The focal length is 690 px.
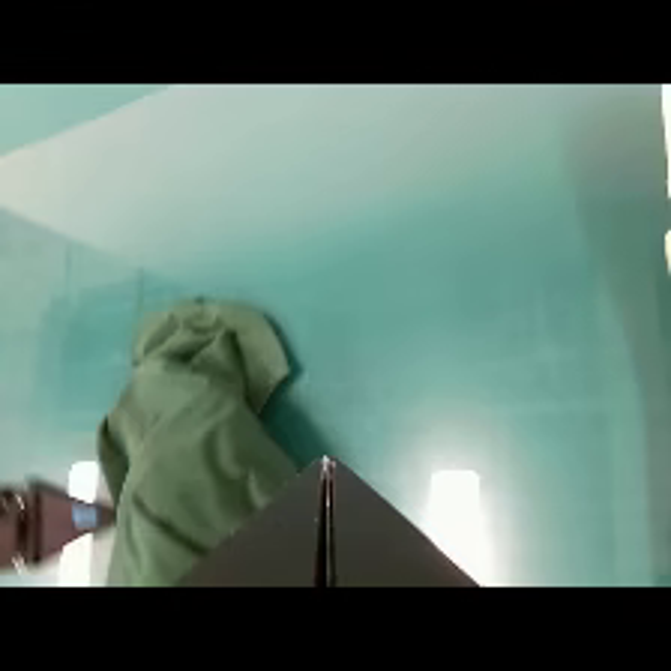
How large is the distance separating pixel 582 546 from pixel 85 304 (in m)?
0.493

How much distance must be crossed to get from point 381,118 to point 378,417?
0.236 metres

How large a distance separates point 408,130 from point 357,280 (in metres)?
0.120

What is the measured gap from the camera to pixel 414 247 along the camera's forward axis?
1.617 feet

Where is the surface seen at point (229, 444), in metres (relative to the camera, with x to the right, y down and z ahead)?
(-0.044, 0.051, 0.481)

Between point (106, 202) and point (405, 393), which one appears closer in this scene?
point (405, 393)

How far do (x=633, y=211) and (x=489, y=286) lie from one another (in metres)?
0.094

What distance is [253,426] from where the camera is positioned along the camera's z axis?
49.4 cm

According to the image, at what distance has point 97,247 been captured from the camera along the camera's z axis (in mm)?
684

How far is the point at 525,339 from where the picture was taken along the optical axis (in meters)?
0.436

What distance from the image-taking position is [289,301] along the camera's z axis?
1.772 ft

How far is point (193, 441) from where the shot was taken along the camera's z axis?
0.482 m

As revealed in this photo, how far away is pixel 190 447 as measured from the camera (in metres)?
0.481

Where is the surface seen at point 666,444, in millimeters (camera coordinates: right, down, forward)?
(208, 40, 382)

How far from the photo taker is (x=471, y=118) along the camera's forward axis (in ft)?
1.615

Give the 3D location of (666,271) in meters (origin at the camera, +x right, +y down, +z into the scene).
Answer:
(0.219, -0.059, 0.402)

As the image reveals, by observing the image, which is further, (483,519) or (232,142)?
(232,142)

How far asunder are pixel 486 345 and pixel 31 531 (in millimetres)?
360

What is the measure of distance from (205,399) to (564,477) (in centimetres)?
24.7

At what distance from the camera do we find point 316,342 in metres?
0.520

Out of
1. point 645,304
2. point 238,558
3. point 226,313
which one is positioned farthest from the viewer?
point 226,313

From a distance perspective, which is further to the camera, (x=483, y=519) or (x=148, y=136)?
(x=148, y=136)

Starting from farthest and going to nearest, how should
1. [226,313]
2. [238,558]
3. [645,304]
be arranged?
[226,313] > [645,304] > [238,558]
